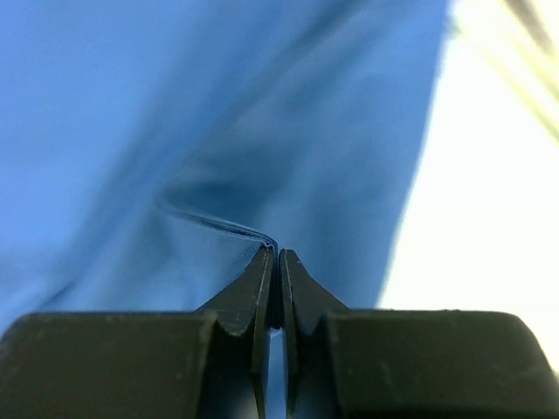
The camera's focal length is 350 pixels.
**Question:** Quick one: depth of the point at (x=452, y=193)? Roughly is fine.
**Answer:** 22 centimeters

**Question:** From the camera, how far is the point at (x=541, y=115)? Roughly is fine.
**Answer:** 23 centimeters

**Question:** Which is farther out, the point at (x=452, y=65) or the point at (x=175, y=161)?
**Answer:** the point at (x=452, y=65)

